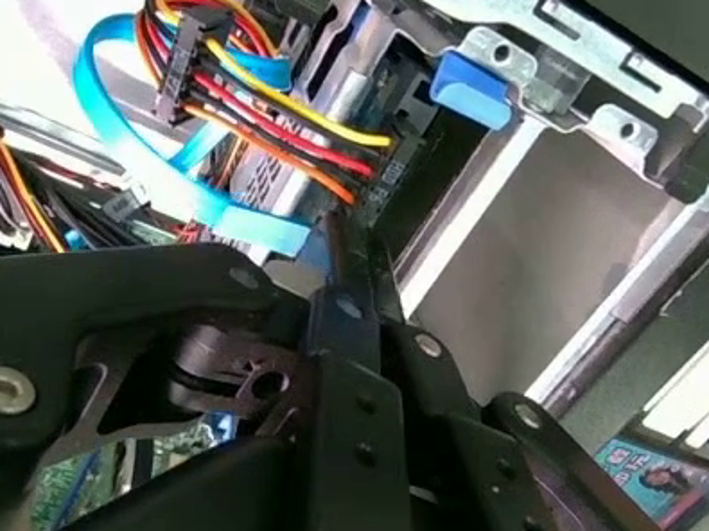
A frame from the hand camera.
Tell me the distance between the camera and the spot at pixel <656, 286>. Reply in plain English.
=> In camera coordinates, the spot at pixel <656, 286> has a depth of 17.3cm.
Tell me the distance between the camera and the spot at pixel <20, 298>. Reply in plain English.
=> In camera coordinates, the spot at pixel <20, 298> has a depth of 8.4cm.
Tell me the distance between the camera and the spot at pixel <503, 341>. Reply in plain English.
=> In camera coordinates, the spot at pixel <503, 341> has a depth of 23.8cm.
